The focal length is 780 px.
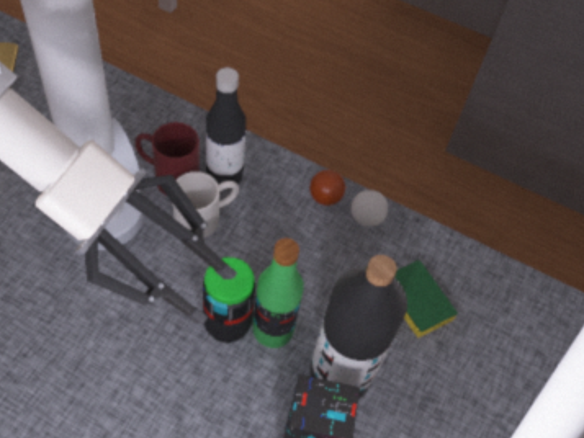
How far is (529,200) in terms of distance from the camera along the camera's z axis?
2.15 m

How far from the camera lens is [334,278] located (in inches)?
46.40

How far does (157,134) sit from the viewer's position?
1.18m

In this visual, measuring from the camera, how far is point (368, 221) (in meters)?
1.20

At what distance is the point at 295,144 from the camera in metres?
2.18

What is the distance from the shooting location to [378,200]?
1.20m

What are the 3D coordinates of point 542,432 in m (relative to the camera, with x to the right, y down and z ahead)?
(0.195, 0.167, 0.616)

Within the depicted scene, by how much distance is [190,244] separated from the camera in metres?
0.71

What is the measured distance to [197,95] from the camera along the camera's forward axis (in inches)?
88.53

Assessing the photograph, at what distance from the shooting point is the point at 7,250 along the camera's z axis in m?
1.15
